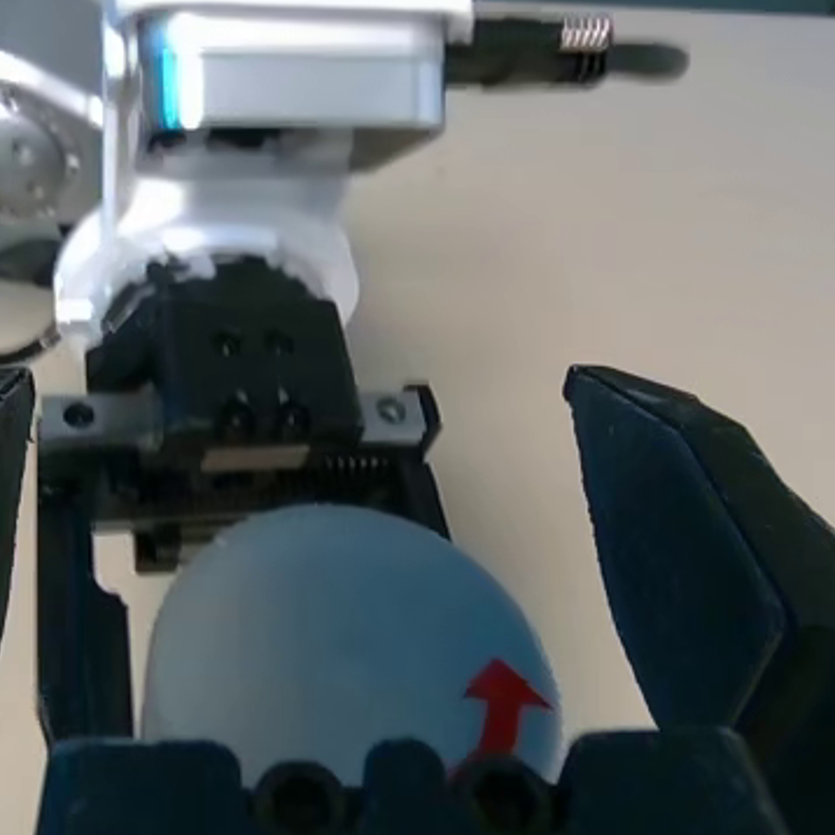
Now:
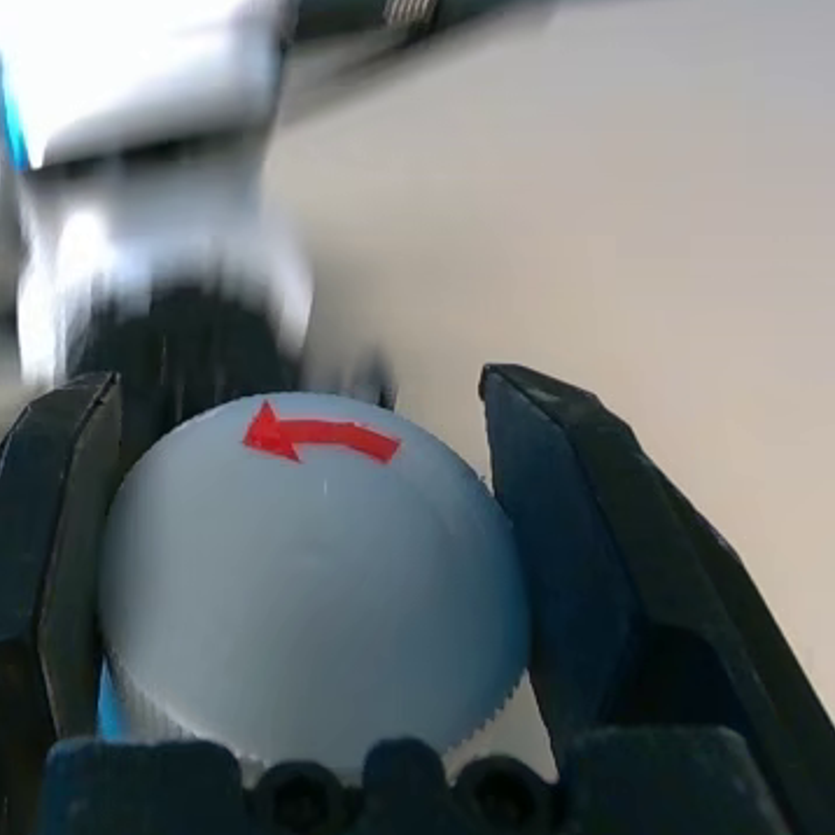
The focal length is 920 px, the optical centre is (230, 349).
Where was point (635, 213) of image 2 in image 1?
[637, 244]
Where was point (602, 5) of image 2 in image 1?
[635, 25]
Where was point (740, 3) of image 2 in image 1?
[767, 50]
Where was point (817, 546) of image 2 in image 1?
hidden
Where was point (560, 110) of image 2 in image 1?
[579, 125]
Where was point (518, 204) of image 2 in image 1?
[526, 213]
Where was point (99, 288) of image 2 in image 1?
[159, 246]
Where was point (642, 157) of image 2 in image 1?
[651, 188]
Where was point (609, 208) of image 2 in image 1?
[613, 234]
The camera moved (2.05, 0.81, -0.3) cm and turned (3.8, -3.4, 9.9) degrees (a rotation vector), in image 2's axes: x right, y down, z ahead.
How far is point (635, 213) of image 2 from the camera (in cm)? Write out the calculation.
In image 1: (637, 244)
Lens distortion: small
With the camera's turn undone = (637, 244) rotated by (-3.8, 3.4, -9.9) degrees = (681, 229)
Shift in x = 681 - 635 = 46 px
Pixels from centre = 681 - 230 = 451 px
Depth = (focal length * move right - pixels from centre * move ahead) / shift = (920 * 2.05 - 451 * (-0.3)) / 46 = (1886 - (-135.3)) / 46 = 2021.3 / 46 = 43.9 cm
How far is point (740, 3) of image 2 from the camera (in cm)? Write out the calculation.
In image 1: (767, 50)
Lens distortion: too large to triangulate
Depth by eye ≈ 61.9 cm
